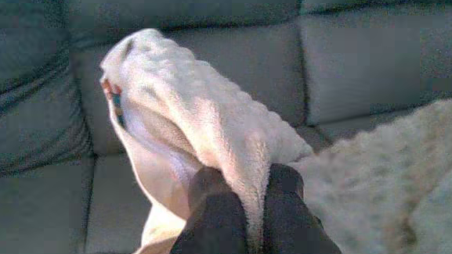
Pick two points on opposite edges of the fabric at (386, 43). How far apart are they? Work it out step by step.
Real span ≈ 27.6 cm
Opposite edges: (384, 7), (391, 111)
Span in pixels = √((391 - 384)² + (111 - 7)²) = 104 px
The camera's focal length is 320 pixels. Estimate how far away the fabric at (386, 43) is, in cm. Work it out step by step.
Depth = focal length × real span / span in pixels = 320 × 27.6 / 104 = 84.9 cm
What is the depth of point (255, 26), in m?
0.788
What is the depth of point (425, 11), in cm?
85.8
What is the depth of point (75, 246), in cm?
53.3
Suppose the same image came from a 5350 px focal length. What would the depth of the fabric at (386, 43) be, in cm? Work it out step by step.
Depth = focal length × real span / span in pixels = 5350 × 27.6 / 104 = 1419.8 cm
